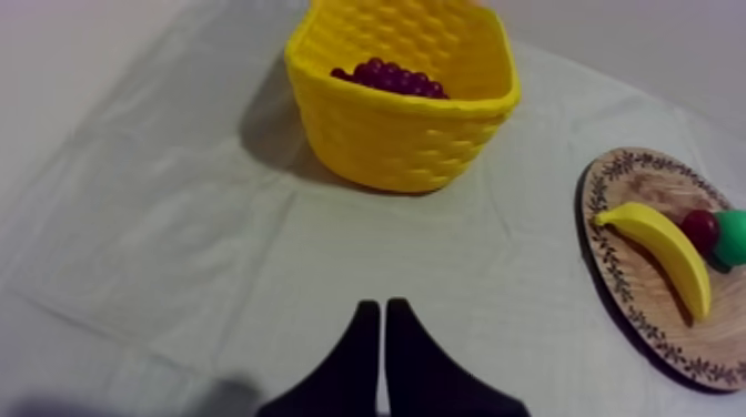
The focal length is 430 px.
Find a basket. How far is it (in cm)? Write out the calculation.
Pixel: (400, 139)
Edges: (294, 97), (520, 97)
Size in the image = 520 - 294 = 226 px
Physical size ≈ 17.4 cm
Distance from the camera = focal length * physical size / size in the image = 430 * 17.4 / 226 = 33.1 cm
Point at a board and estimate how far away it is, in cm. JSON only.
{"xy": [641, 270], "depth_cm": 35.4}
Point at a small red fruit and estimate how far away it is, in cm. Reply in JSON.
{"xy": [699, 230], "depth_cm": 35.5}
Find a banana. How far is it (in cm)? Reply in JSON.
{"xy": [663, 254], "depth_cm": 35.1}
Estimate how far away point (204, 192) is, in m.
0.355
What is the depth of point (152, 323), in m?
0.274
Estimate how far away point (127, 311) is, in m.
0.276
